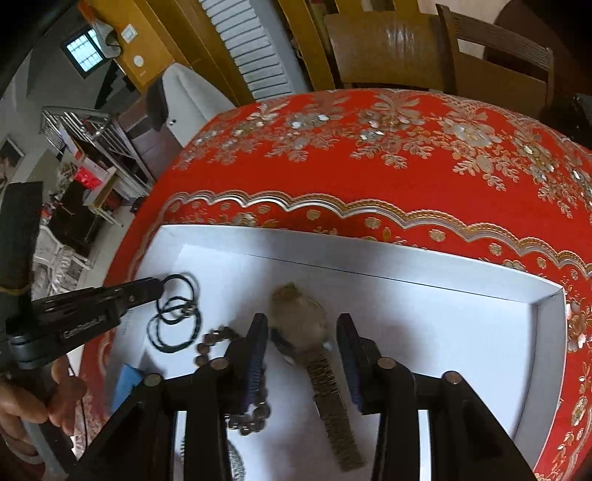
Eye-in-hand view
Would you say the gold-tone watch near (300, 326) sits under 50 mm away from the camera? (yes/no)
no
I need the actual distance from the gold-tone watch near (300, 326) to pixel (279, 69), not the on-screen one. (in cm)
92.1 cm
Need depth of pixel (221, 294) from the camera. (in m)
0.177 m
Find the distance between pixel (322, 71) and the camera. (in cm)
60.4 cm
